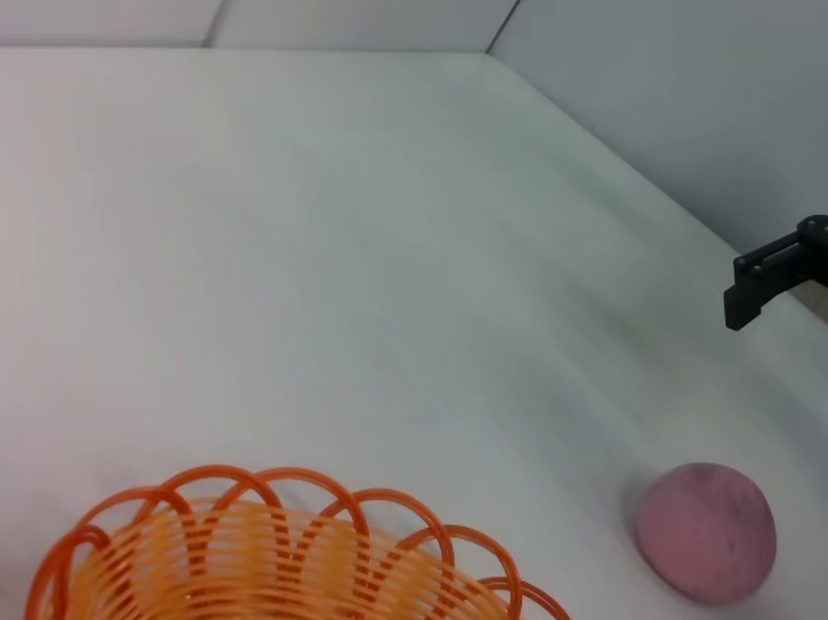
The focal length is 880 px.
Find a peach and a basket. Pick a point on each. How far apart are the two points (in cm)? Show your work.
Peach: at (706, 532), depth ≈ 40.3 cm
Basket: at (276, 560), depth ≈ 28.6 cm
Difference across the image ≈ 17.4 cm
Depth difference = 40.3 - 28.6 = 11.7 cm
Total distance = √(difference across the image² + depth difference²) = √(17.4² + 11.7²) = 21.0 cm
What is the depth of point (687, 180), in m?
0.830
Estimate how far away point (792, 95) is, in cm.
76.8
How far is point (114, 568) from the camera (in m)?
0.248
